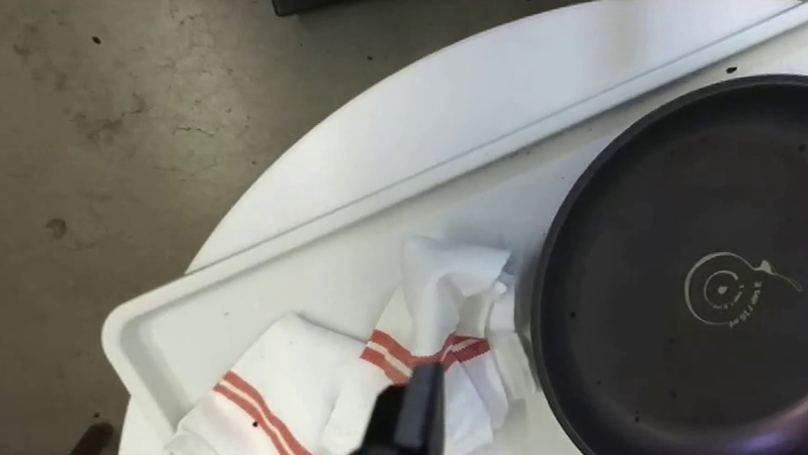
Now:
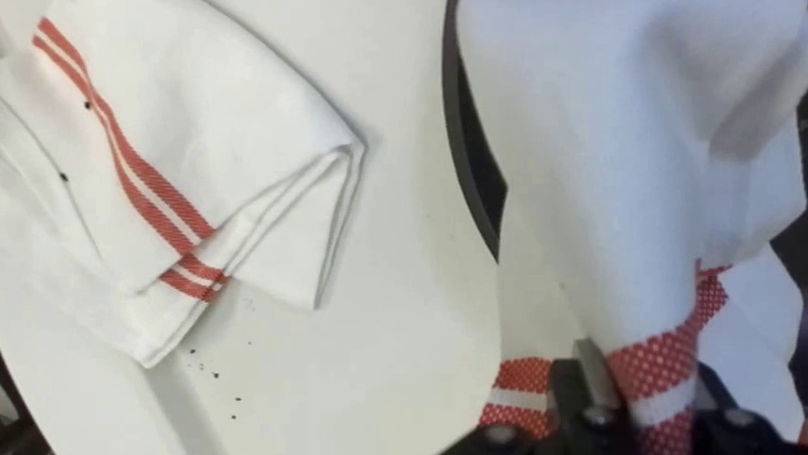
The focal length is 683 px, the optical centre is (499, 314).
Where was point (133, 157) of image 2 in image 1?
[298, 447]
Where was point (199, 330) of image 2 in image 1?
out of view
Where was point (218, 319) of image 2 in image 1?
out of view
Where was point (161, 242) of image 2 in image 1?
out of view
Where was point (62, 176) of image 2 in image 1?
out of view
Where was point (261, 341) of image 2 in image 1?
out of view
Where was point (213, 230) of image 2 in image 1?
out of view
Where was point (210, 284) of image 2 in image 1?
out of view
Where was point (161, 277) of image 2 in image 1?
out of view
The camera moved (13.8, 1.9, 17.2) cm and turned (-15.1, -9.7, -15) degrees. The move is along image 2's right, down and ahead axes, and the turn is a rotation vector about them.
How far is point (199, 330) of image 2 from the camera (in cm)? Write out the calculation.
In image 1: out of view, so can't triangulate
Estimated depth ≈ 46.9 cm
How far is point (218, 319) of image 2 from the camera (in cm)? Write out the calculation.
In image 1: out of view, so can't triangulate
Estimated depth ≈ 46.1 cm
